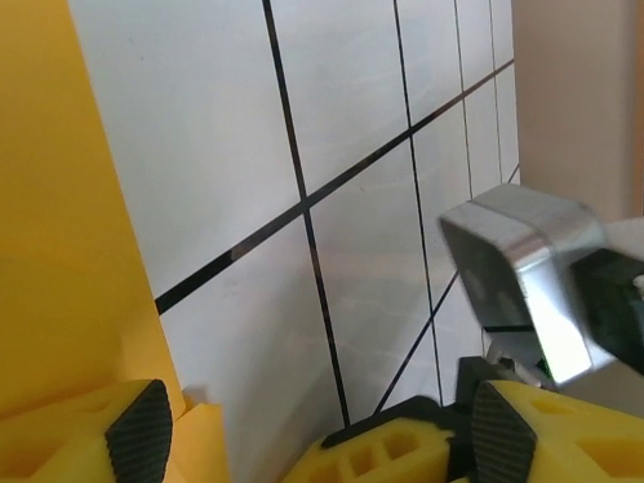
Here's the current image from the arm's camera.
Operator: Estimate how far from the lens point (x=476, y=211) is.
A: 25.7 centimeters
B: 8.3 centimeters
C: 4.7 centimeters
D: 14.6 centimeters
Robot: D
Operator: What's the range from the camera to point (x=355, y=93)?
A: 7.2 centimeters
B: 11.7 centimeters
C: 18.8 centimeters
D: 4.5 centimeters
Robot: C
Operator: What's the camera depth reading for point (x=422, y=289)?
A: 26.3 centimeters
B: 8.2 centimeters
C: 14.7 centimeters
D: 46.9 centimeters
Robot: A
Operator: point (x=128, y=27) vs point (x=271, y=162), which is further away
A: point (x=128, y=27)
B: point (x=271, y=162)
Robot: B
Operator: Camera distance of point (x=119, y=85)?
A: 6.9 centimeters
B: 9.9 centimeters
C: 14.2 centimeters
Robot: B
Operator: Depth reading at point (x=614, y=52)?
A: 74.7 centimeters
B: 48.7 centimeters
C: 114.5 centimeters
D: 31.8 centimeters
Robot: B
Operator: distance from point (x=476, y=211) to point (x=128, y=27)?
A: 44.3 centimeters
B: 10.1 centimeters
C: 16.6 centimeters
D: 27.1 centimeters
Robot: B
